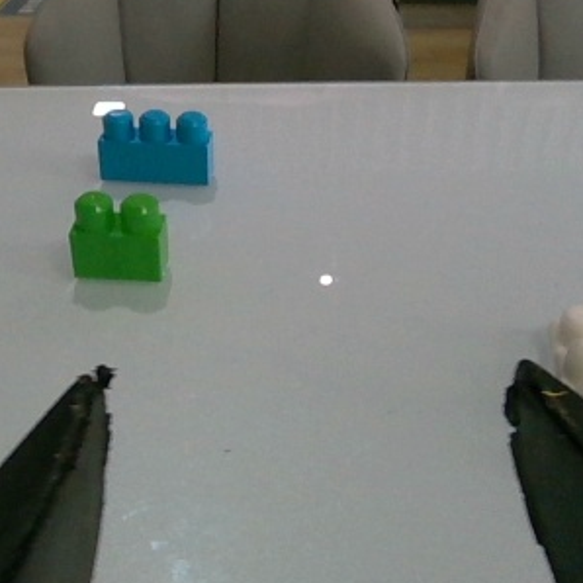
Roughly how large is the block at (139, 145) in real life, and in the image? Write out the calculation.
Physical size ≈ 9.7 cm
Opposite edges: (98, 143), (212, 149)
Size in pixels = √((212 − 98)² + (149 − 143)²) = 114 px
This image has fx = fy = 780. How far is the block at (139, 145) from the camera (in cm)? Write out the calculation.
Depth = focal length × physical size / size in pixels = 780 × 9.7 / 114 = 66.4 cm
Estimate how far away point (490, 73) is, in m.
0.993
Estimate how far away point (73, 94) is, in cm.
88.0
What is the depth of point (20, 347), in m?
0.503
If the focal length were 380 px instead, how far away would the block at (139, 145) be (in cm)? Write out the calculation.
Depth = focal length × physical size / size in pixels = 380 × 9.7 / 114 = 32.3 cm
